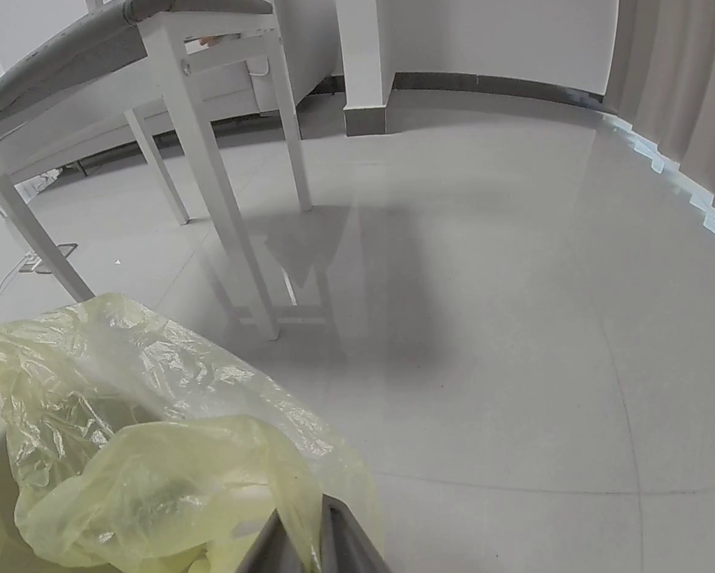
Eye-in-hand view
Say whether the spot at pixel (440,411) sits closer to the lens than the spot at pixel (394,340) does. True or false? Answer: True
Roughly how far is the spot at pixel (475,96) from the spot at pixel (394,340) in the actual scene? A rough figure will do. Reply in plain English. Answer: About 153 cm, straight-line.
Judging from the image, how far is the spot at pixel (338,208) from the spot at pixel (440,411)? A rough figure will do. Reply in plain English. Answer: approx 51 cm
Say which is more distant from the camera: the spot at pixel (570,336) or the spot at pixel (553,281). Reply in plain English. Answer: That would be the spot at pixel (553,281).
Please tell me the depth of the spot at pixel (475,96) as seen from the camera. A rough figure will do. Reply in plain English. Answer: It's 146 cm away.
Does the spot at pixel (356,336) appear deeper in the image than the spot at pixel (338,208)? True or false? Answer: False
